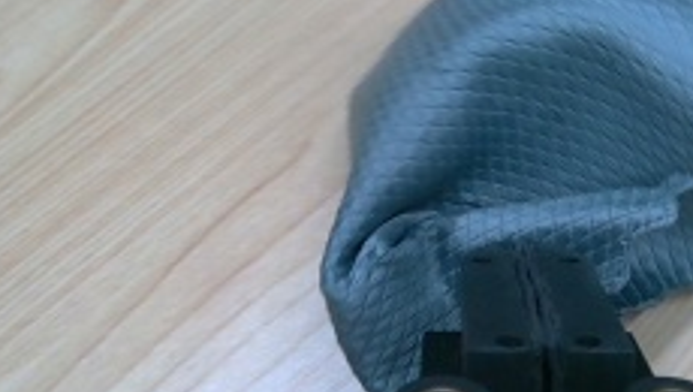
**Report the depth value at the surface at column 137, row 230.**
~168mm

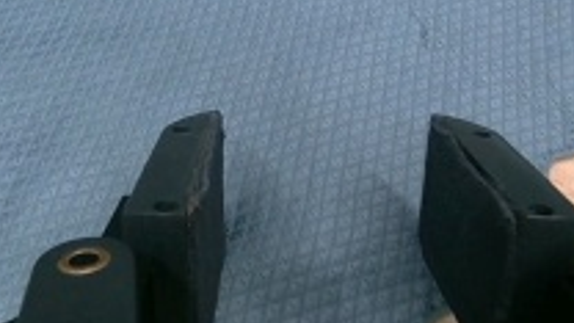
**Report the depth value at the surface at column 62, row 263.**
~66mm

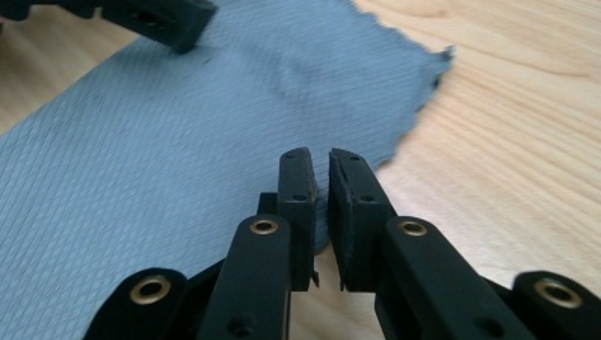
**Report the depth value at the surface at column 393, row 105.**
~134mm

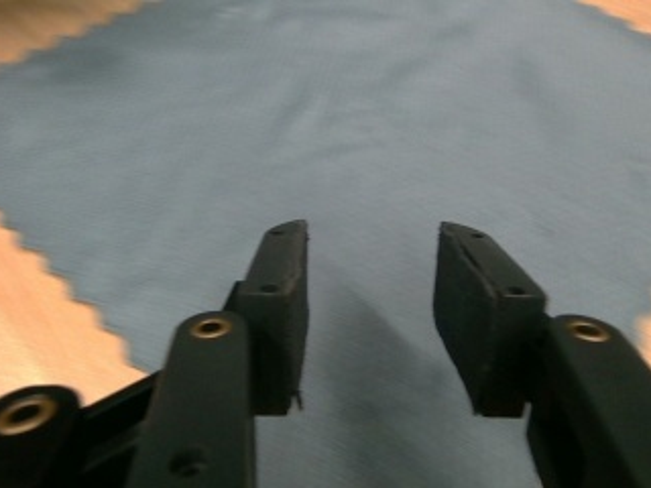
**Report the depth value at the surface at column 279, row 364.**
~72mm

